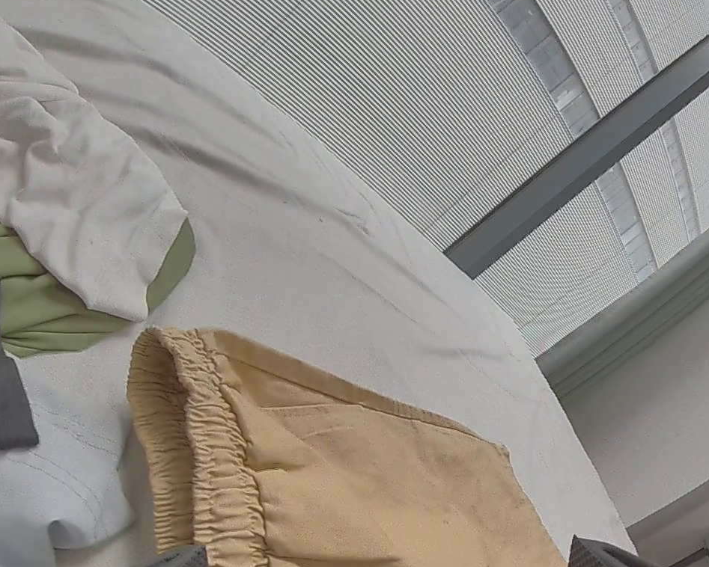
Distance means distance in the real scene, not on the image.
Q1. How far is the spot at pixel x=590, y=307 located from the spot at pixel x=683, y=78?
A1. 1.059 m

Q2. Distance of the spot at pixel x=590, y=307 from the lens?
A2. 1.646 m

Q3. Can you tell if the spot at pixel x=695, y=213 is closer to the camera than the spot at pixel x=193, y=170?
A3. no

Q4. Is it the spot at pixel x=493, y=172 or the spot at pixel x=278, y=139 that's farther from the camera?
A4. the spot at pixel x=493, y=172

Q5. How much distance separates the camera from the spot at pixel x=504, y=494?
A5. 0.382 m

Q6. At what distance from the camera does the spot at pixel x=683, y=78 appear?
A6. 1.030 m

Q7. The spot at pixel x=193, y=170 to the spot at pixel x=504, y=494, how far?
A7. 0.494 m

